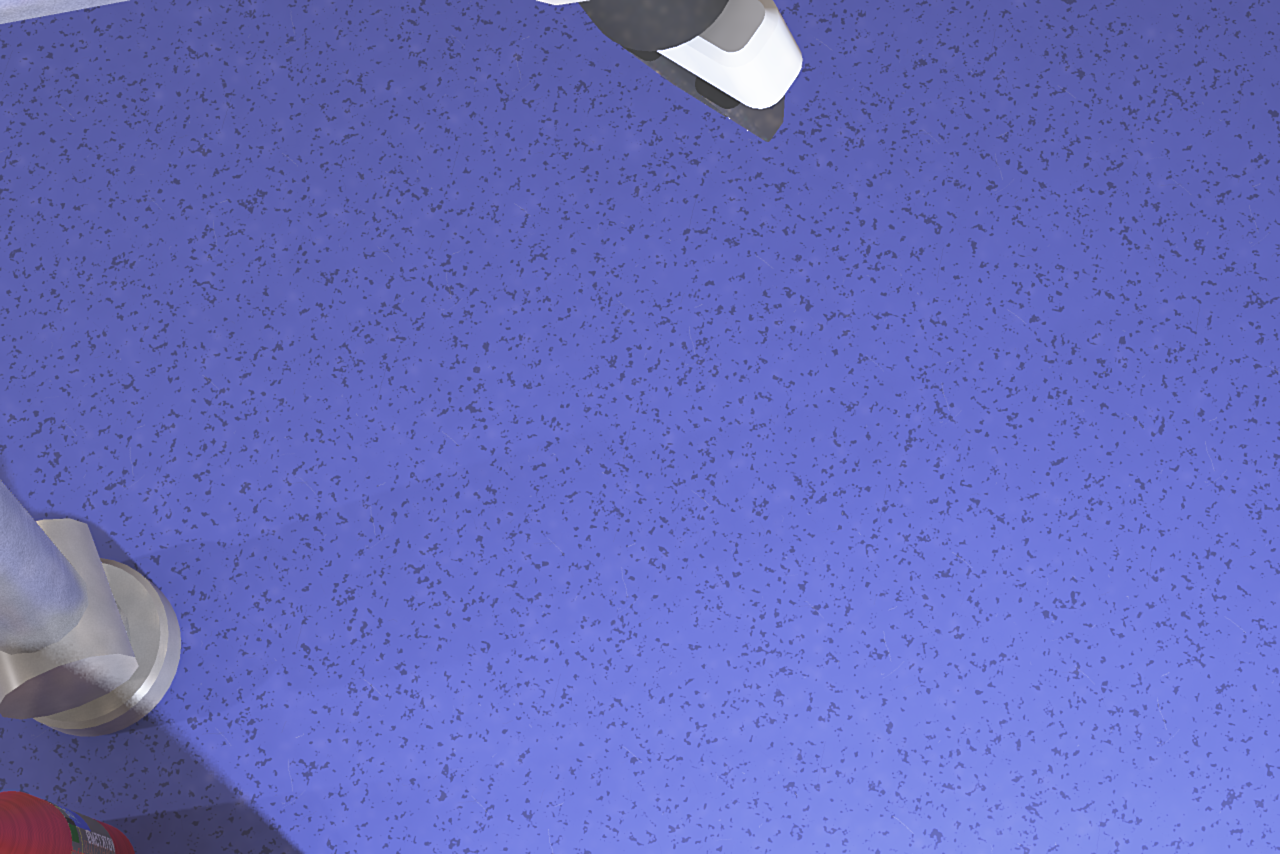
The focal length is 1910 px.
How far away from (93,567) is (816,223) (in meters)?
0.530

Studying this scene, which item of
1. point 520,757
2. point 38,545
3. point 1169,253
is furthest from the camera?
point 1169,253

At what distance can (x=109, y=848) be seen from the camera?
1.159 meters

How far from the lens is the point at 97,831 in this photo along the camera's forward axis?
1.150 metres

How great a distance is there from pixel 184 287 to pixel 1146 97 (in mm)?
684

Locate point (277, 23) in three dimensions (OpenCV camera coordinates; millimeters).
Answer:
(-266, -296, 1398)

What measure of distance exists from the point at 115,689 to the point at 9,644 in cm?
12.4

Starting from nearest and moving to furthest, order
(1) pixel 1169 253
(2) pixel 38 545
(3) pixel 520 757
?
1. (2) pixel 38 545
2. (3) pixel 520 757
3. (1) pixel 1169 253

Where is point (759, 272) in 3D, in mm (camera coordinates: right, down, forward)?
(82, -106, 1305)

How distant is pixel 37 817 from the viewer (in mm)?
1067

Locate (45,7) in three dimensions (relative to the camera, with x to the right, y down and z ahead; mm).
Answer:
(-191, -135, 614)

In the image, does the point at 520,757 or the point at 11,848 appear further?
the point at 520,757

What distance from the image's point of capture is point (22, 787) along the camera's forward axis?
48.28 inches

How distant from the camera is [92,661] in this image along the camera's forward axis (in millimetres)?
1125

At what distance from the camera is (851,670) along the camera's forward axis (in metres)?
1.211

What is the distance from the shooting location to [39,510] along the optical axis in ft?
4.224

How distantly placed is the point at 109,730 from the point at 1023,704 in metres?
0.582

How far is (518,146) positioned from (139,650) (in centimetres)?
43.5

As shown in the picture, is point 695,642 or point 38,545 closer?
point 38,545

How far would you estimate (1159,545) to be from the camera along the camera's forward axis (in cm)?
122.3

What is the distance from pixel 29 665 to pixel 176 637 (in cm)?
13.9

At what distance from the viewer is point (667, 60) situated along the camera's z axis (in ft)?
2.895

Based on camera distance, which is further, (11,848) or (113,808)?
(113,808)
